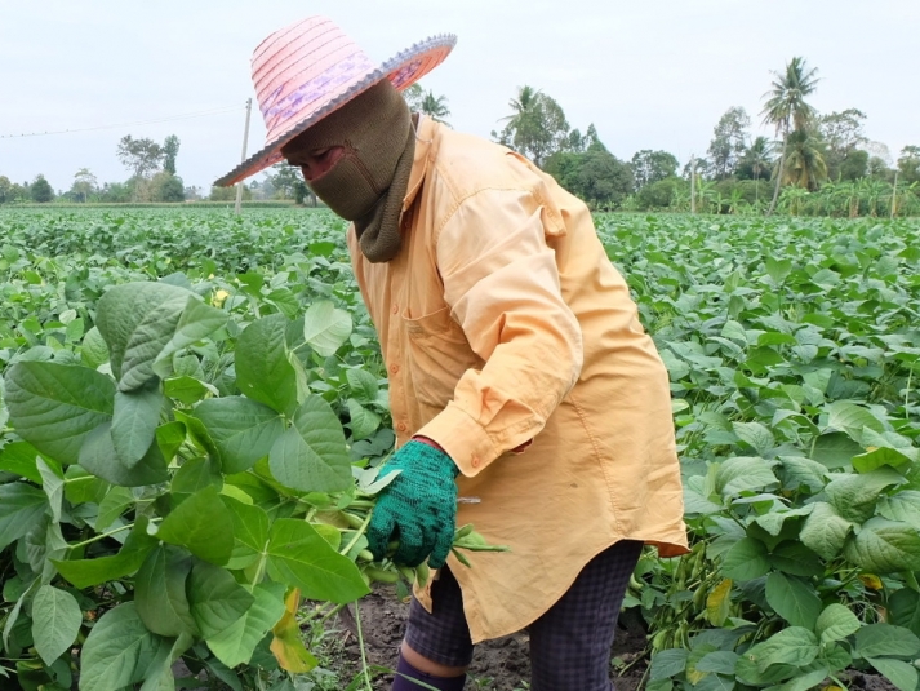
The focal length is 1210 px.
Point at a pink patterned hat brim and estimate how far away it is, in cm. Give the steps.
Position in the image: (310, 116)
Edges: (214, 184), (454, 36)
Size in the image = √((454 − 214)² + (184 − 36)²) = 282 px
Actual size ≈ 45.1 cm
Depth = focal length × actual size ÷ size in the image = 1210 × 45.1 ÷ 282 = 193.5 cm
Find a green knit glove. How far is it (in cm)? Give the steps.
Position in the image: (416, 506)
Edges: (407, 565), (425, 443)
Size in the image = √((425 − 407)² + (565 − 443)²) = 123 px
Actual size ≈ 16.2 cm
Depth = focal length × actual size ÷ size in the image = 1210 × 16.2 ÷ 123 = 159.4 cm
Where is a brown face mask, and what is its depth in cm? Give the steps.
Position in the image: (364, 165)
Edges: (359, 94), (373, 261)
Size in the image = √((373 − 359)² + (261 − 94)²) = 168 px
Actual size ≈ 25.9 cm
Depth = focal length × actual size ÷ size in the image = 1210 × 25.9 ÷ 168 = 186.5 cm
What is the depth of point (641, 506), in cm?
187.8
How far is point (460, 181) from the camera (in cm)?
177.0
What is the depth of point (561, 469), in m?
1.86
